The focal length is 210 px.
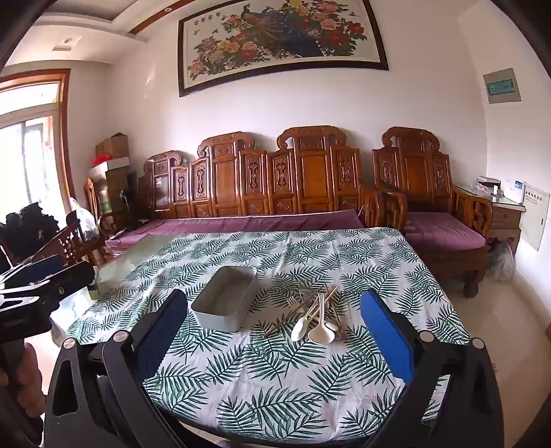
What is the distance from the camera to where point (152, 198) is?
186.9 cm

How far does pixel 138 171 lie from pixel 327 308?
2.296 m

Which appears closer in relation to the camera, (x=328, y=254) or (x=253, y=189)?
(x=328, y=254)

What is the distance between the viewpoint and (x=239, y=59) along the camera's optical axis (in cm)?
131.3

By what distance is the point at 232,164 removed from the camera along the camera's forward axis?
1.626 meters

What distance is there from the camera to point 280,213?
63.09 inches

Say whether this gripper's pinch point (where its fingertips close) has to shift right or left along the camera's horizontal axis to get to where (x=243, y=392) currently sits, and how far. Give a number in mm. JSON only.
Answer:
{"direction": "left", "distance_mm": 55}

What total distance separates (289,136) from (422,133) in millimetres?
1074

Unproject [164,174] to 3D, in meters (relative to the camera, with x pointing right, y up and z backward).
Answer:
(-1.060, 0.559, -1.793)

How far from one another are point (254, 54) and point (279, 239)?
1.540m

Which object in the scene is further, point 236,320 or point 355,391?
point 236,320

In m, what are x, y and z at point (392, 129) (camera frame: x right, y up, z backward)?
(0.890, 0.775, -1.284)

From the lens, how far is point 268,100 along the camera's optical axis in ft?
4.720

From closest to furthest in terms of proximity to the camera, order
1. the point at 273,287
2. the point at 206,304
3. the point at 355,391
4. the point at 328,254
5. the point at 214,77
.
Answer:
the point at 355,391 → the point at 206,304 → the point at 273,287 → the point at 328,254 → the point at 214,77

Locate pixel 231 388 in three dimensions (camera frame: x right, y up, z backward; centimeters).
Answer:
(-7.7, -28.3, -30.5)

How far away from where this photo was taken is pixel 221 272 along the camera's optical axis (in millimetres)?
617

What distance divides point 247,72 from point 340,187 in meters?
1.202

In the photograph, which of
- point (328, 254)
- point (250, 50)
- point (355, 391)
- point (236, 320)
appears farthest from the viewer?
point (250, 50)

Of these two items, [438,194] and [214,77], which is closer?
[438,194]

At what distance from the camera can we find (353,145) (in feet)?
4.696

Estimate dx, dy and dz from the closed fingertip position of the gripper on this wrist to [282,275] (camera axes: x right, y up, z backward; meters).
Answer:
(0.025, -0.094, -0.518)

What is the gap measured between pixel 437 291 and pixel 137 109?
272.7 cm

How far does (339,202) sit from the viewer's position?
1.492 meters

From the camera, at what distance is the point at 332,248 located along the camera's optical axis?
0.767 meters

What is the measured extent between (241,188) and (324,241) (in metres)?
1.004

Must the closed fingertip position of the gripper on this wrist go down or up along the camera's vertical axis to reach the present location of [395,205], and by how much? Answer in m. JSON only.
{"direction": "up", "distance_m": 0.180}

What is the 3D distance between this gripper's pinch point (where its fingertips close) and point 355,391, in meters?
0.308
